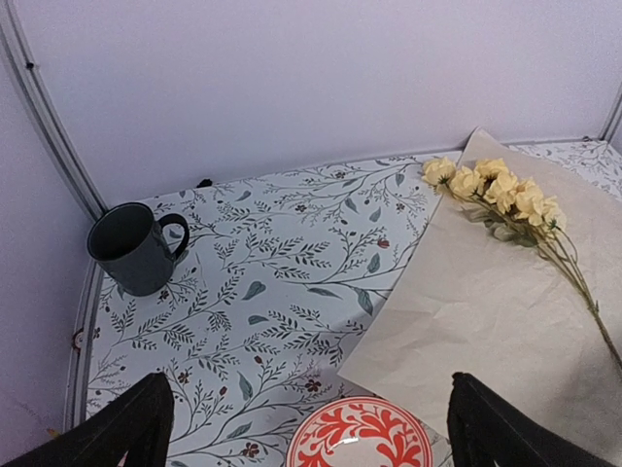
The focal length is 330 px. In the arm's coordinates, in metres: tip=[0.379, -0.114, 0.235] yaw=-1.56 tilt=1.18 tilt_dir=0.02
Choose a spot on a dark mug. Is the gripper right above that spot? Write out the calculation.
Dark mug: at (130, 255)
Where the gripper would land: (318, 446)
Gap right in the picture ≈ -0.196 m
Gap up in the picture ≈ 0.169 m
Picture right, in the arm's axes = (cos(yaw), sin(yaw)) = (cos(-1.56), sin(-1.56)) = (0.011, -1.000)
Picture up, in the arm's axes = (-sin(yaw), cos(yaw)) = (1.000, 0.011)
Move = gap right × picture right + gap up × picture up = -0.196 × (0.011, -1.000) + 0.169 × (1.000, 0.011) = (0.167, 0.198) m
Target = tip + move = (0.379, -0.114) + (0.167, 0.198) = (0.546, 0.084) m
Distance to move = √(0.167² + 0.198²) = 0.259 m
Lined up (within 0.02 m)? 0.259 ≥ 0.02, so no
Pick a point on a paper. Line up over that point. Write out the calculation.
Paper: at (478, 306)
Where the gripper would land: (318, 446)
Gap right in the picture ≈ 0.191 m
Gap up in the picture ≈ 0.139 m
Picture right, in the arm's axes = (cos(yaw), sin(yaw)) = (cos(-1.56), sin(-1.56)) = (0.011, -1.000)
Picture up, in the arm's axes = (-sin(yaw), cos(yaw)) = (1.000, 0.011)
Move = gap right × picture right + gap up × picture up = 0.191 × (0.011, -1.000) + 0.139 × (1.000, 0.011) = (0.141, -0.189) m
Target = tip + move = (0.379, -0.114) + (0.141, -0.189) = (0.520, -0.303) m
Distance to move = √(0.141² + (-0.189)²) = 0.236 m
Lined up before the move (within 0.02 m)? 0.236 ≥ 0.02, so no
